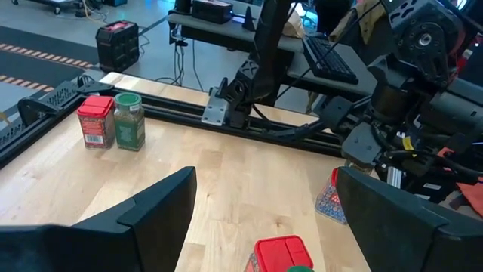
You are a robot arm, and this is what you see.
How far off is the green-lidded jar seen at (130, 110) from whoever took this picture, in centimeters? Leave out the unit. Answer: 42.5
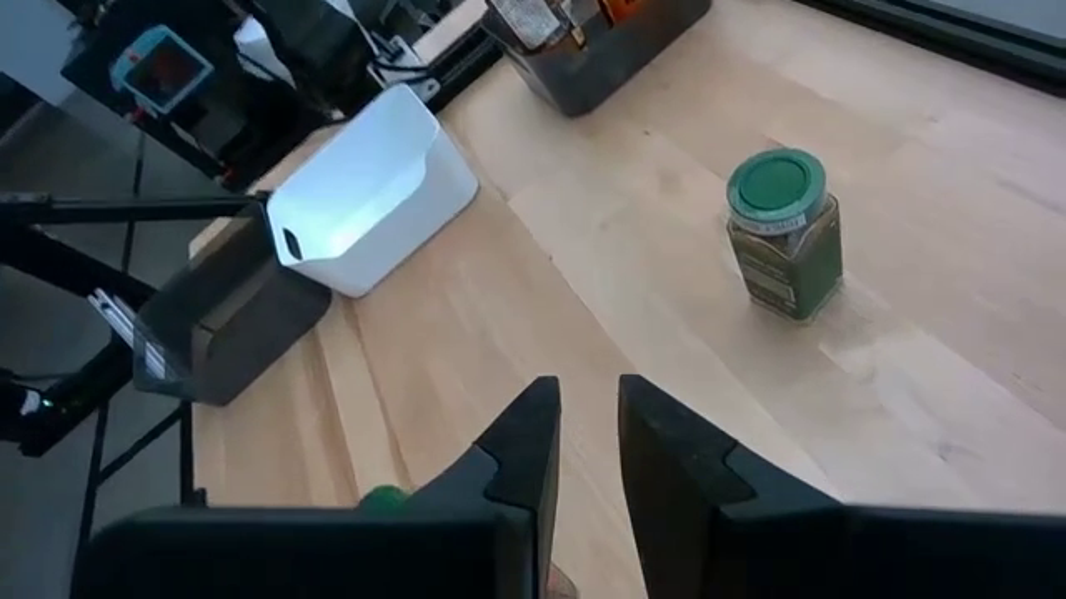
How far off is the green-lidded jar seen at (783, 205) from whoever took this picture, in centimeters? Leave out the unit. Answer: 25.0
